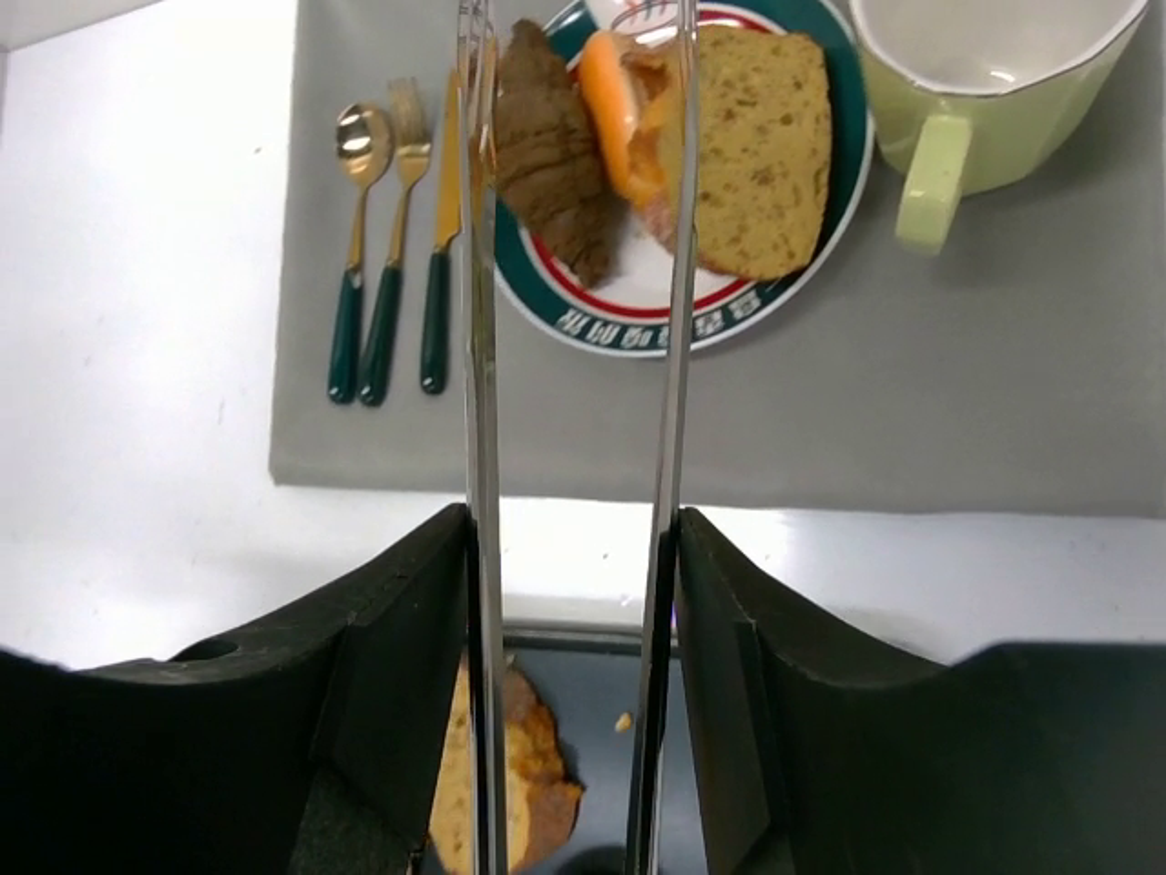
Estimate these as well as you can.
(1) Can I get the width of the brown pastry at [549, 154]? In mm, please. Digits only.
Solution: 50
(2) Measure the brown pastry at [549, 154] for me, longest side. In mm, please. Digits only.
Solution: 115
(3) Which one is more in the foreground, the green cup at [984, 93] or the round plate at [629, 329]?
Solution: green cup
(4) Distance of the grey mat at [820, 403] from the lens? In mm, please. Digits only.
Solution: 323
